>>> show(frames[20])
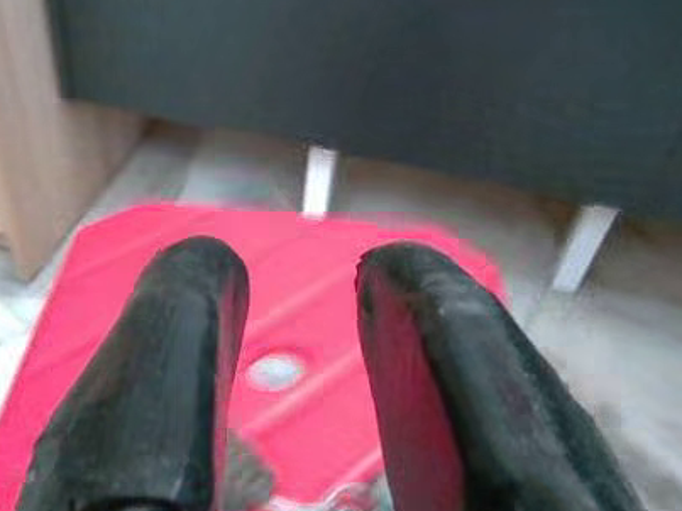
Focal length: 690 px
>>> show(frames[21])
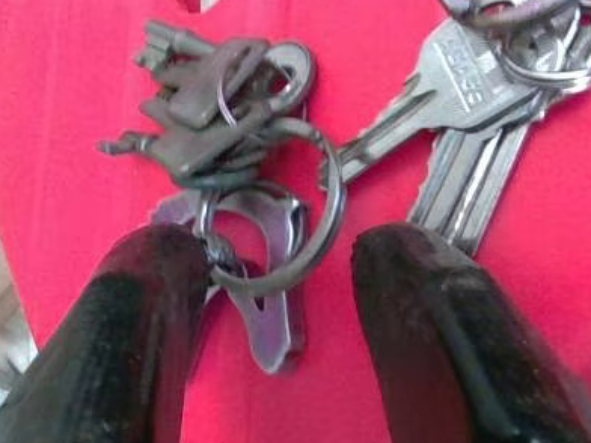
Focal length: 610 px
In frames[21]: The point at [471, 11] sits 100 mm from the camera.
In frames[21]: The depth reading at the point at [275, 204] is 129 mm.
